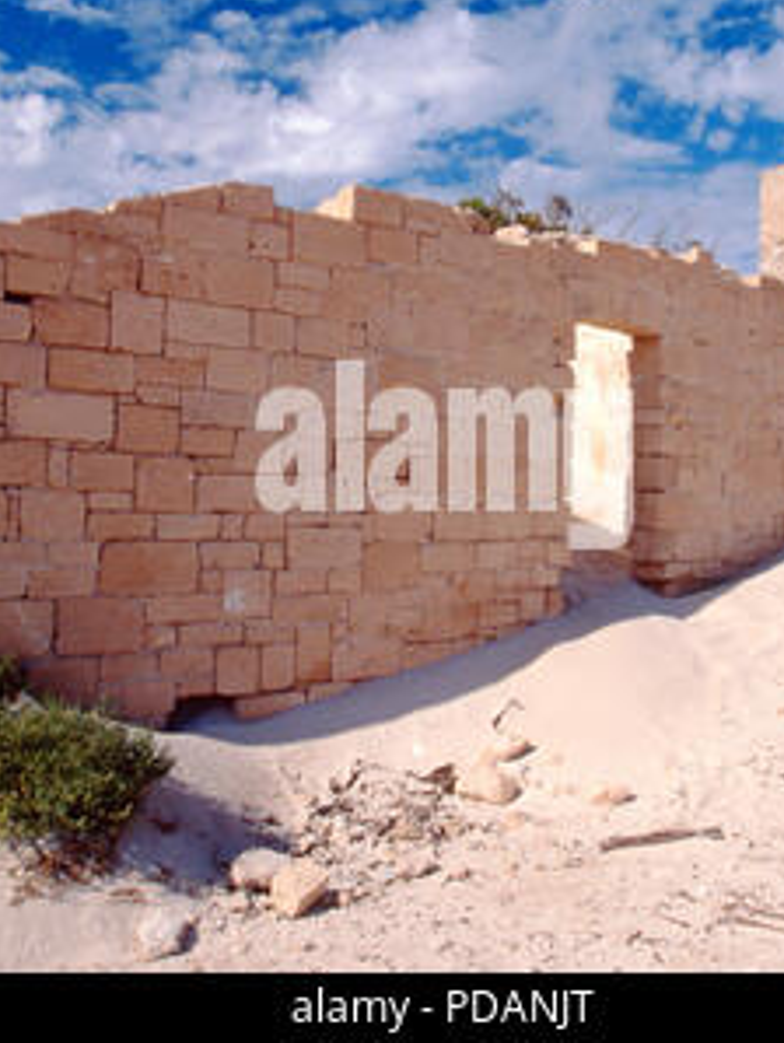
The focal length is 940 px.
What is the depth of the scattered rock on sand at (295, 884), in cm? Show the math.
Edges: (268, 887), (330, 887)
Physical span ~ 30.7 cm
Apparent span = 330 - 268 = 62 px
Depth = focal length * physical span / apparent span = 940 * 30.7 / 62 = 465.5 cm
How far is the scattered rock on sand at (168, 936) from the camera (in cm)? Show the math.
Edges: (133, 934), (195, 934)
Physical span ~ 28.4 cm
Apparent span = 195 - 133 = 62 px
Depth = focal length * physical span / apparent span = 940 * 28.4 / 62 = 430.6 cm
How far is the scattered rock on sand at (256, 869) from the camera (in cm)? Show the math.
Edges: (230, 862), (290, 862)
Physical span ~ 31.1 cm
Apparent span = 290 - 230 = 60 px
Depth = focal length * physical span / apparent span = 940 * 31.1 / 60 = 487.2 cm
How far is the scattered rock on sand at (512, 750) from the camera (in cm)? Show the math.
Edges: (482, 754), (536, 747)
Physical span ~ 37.7 cm
Apparent span = sqrt((536 - 482)**2 + (754 - 747)**2) = 54 px
Depth = focal length * physical span / apparent span = 940 * 37.7 / 54 = 656.3 cm
